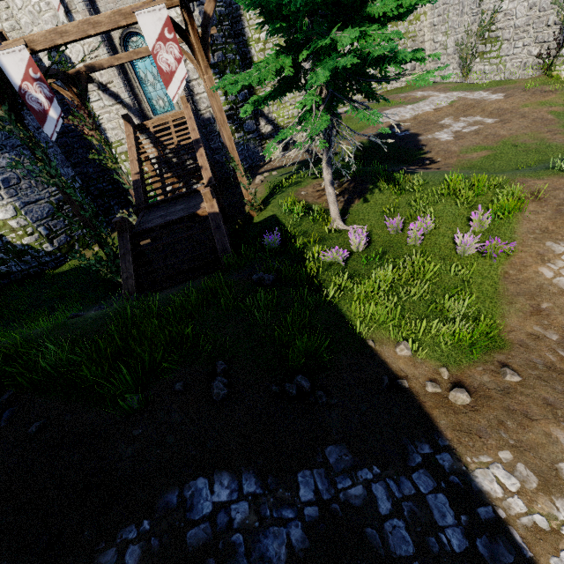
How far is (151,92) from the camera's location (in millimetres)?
16266

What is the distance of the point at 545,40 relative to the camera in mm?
18688

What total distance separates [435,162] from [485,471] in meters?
13.9

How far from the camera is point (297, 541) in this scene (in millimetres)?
3195

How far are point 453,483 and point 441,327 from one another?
115 inches

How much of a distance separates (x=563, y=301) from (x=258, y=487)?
6.91 metres

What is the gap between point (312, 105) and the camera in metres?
7.81

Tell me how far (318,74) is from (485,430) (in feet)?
23.6

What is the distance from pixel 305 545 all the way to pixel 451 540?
5.70 feet

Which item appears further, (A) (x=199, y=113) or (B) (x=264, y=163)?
(B) (x=264, y=163)

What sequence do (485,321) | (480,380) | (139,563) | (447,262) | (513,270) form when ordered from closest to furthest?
(139,563) < (480,380) < (485,321) < (513,270) < (447,262)

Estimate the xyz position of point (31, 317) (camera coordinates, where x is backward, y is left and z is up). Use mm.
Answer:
(-11102, 9870, -1405)

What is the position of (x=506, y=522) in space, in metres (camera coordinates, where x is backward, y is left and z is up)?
(-3.44, -2.74, -2.93)

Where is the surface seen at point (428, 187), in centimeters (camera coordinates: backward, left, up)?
(-1007, -524, 338)

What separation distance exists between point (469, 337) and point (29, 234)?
19882mm

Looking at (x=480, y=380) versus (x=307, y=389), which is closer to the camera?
(x=307, y=389)

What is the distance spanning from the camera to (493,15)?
21031mm

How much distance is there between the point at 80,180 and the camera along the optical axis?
59.8 ft

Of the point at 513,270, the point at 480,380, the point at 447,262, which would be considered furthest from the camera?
the point at 447,262

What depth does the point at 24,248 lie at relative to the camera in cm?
1527

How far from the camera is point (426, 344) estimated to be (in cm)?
557

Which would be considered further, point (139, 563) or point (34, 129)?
point (34, 129)

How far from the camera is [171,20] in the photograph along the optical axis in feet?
25.9
